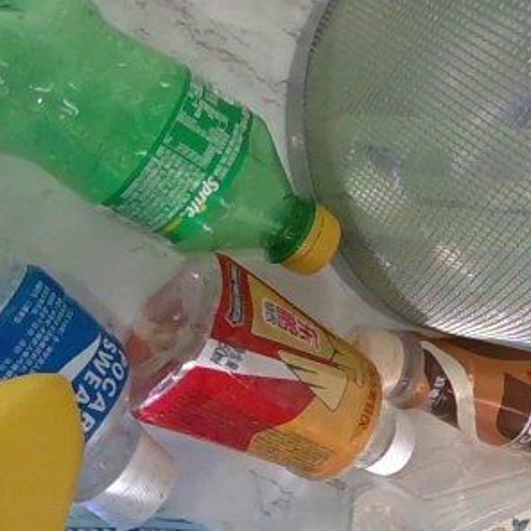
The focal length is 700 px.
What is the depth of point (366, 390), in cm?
28.5
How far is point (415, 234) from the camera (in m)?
0.280
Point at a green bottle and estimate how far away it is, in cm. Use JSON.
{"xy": [121, 137], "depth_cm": 23.2}
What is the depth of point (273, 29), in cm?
33.7
